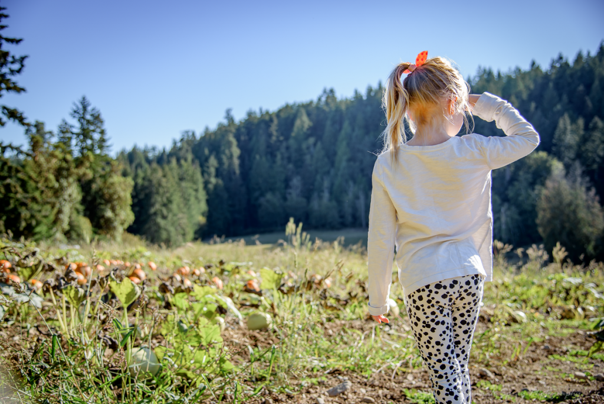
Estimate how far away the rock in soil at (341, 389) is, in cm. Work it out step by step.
Edges: (328, 394), (351, 383)
Physical size ≈ 11.5 cm
Size in pixels = √((351 - 328)² + (394 - 383)²) = 25 px
Focal length ≈ 360 px
Depth = focal length × physical size / size in pixels = 360 × 11.5 / 25 = 165.6 cm
